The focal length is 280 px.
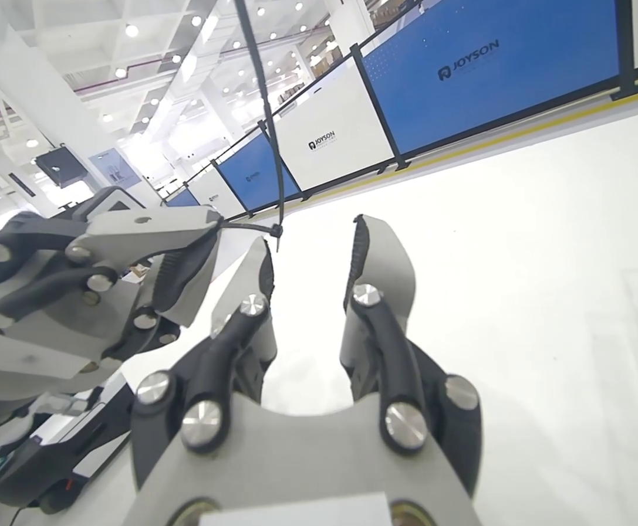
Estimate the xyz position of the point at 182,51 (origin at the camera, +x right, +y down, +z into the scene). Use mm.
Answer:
(-3817, -6020, 6922)

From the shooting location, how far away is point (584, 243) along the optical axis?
0.24 meters

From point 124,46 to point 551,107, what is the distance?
8.79 meters

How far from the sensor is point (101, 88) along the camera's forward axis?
6197 millimetres

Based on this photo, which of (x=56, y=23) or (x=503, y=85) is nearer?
(x=503, y=85)

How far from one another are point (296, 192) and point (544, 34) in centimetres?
266.4

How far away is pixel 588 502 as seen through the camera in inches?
5.17

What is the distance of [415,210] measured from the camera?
17.35 inches

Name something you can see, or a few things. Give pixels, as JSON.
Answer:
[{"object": "thin black plastic zip tie", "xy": [262, 88]}]

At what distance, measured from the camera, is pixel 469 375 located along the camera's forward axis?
203 millimetres

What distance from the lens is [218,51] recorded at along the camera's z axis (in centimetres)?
705.6

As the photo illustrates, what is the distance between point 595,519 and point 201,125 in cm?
921.6

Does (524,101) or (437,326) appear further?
(524,101)

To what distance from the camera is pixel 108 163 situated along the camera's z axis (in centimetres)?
460.0

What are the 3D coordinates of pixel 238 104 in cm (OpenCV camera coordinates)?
(-245.2, -499.9, 781.7)

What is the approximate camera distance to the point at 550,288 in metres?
0.22

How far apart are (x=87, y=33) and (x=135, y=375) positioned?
28.313 ft

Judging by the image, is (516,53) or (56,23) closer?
(516,53)
